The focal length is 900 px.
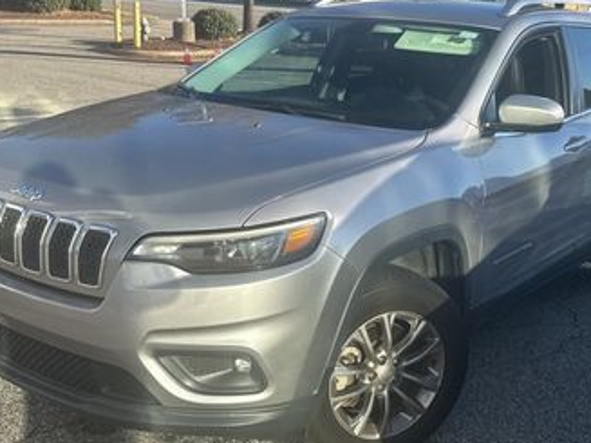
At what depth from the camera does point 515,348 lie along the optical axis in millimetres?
4485

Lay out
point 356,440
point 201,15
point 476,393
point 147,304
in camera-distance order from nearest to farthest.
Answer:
point 147,304 → point 356,440 → point 476,393 → point 201,15

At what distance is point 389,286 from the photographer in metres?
3.10

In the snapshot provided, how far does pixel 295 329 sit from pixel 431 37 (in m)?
1.90

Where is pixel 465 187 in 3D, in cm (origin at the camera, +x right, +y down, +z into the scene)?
(66, -13, 346)

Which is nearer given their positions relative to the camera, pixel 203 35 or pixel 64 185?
pixel 64 185

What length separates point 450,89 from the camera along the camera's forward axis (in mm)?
3781

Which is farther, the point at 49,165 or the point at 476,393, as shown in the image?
the point at 476,393

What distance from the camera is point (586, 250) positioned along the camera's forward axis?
4650 millimetres

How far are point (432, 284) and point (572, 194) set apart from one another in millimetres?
1339

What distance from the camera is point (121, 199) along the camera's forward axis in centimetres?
286

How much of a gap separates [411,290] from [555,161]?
1313 millimetres

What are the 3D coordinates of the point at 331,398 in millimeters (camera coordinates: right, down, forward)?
(126, 613, 3106)

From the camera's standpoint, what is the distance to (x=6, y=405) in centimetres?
378

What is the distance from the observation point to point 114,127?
3633mm

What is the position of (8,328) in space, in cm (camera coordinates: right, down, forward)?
(-97, 36, 309)

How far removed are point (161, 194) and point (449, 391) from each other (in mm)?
1362

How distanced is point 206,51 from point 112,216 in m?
20.1

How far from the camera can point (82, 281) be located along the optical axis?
9.29 ft

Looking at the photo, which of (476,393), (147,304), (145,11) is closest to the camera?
(147,304)

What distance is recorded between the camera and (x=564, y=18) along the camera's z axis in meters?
4.49

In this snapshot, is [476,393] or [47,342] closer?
[47,342]

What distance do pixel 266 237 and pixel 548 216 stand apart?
181cm
